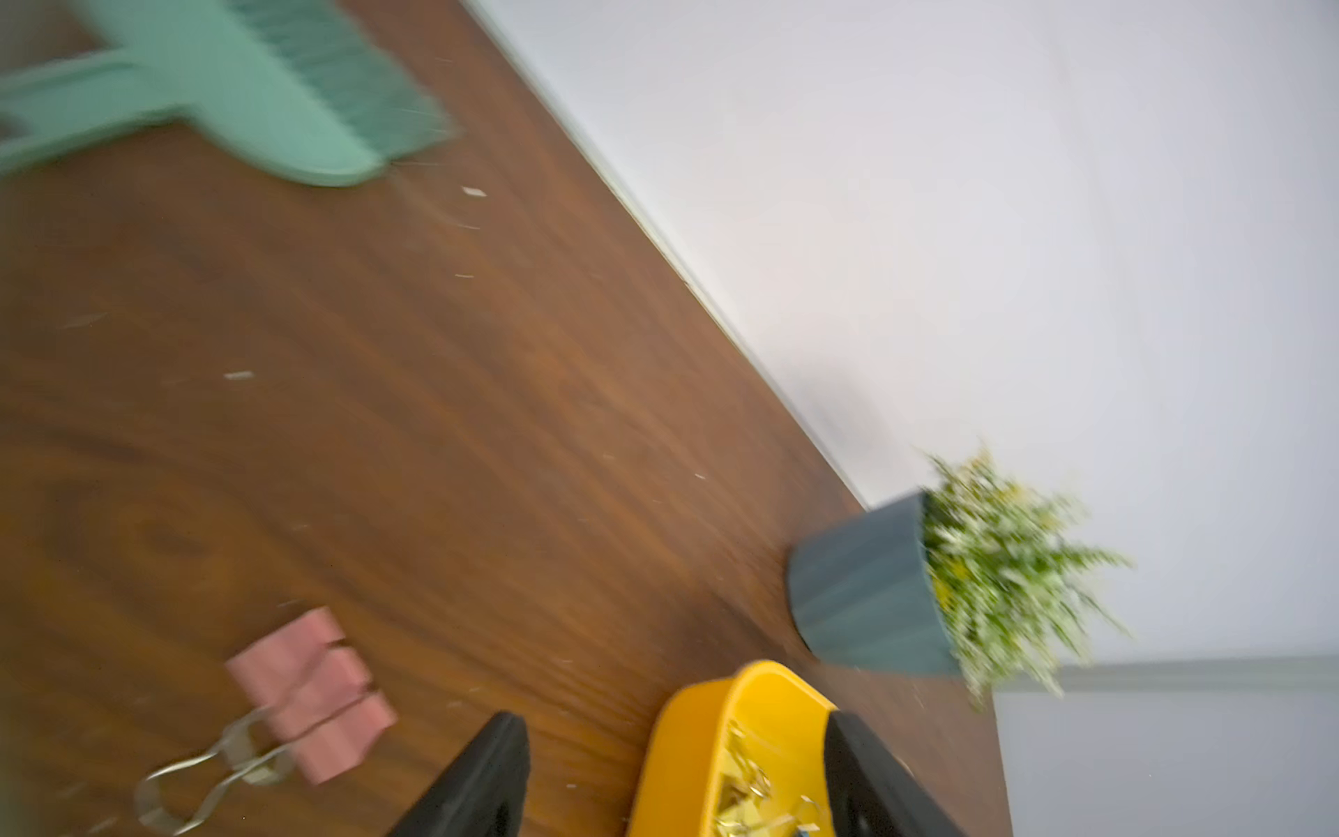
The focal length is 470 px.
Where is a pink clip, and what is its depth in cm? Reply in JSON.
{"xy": [300, 675], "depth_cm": 16.6}
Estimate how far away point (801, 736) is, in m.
0.332
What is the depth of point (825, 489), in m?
0.524
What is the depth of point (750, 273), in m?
0.460
